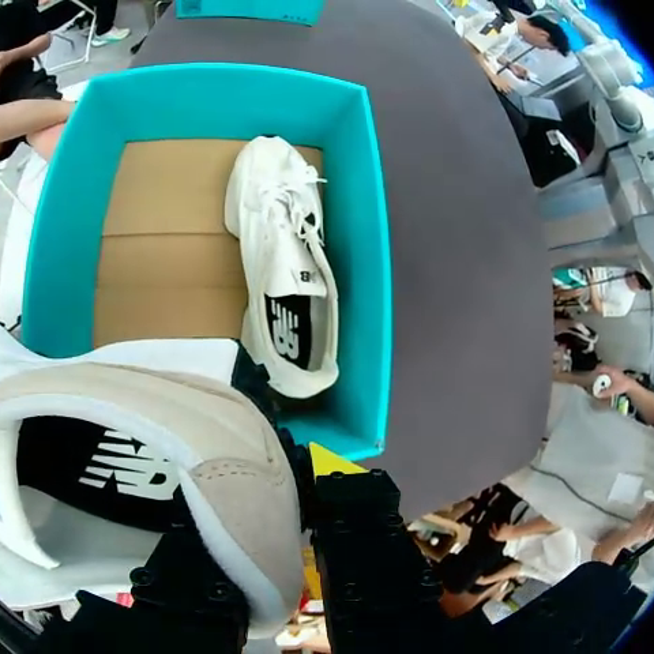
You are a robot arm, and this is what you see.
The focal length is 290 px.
Operator: How far is it from the shoe seen at <273, 211> over to the shoebox seen at <134, 259>?
[a] 11.5 inches
[b] 2.5 inches
[c] 4.2 inches
[d] 6.9 inches
Robot: [d] 6.9 inches
Operator: From this vantage point, how far off is the shoe seen at <273, 211>?
[a] 9.6 inches
[b] 6.2 inches
[c] 14.8 inches
[d] 22.9 inches
Robot: [a] 9.6 inches
Operator: To pick up the shoe seen at <273, 211>, how wide is it across?
[a] 1.3 inches
[b] 2.8 inches
Robot: [b] 2.8 inches
